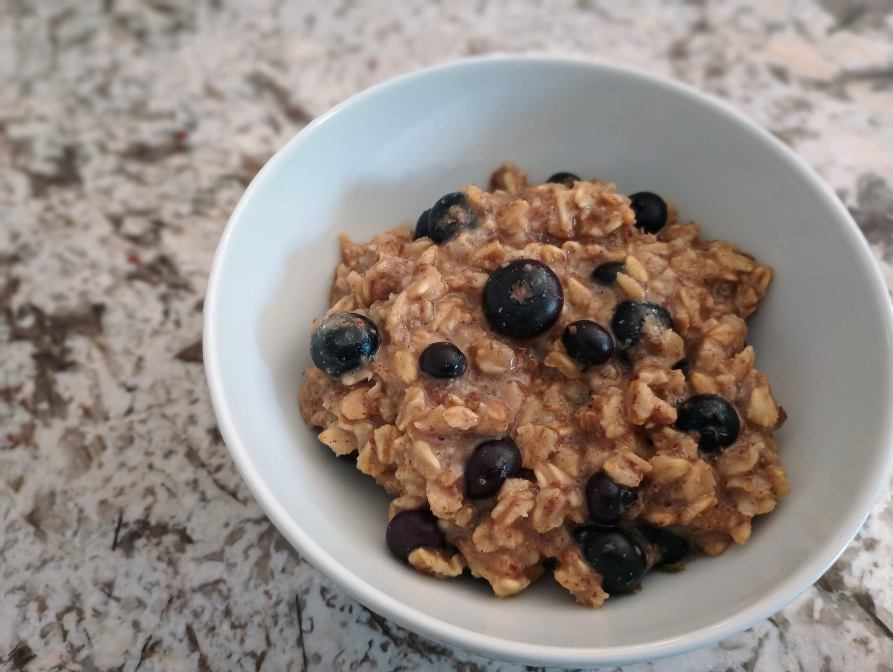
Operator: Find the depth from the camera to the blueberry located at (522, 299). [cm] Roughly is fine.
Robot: Approximately 19 centimetres
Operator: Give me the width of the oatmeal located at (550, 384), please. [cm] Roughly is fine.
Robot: Approximately 9 centimetres
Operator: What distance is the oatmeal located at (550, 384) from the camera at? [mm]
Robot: Approximately 194 millimetres
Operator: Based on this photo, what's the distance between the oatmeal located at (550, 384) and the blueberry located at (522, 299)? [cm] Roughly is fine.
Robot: Approximately 2 centimetres
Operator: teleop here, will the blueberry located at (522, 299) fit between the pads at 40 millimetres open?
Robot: Yep
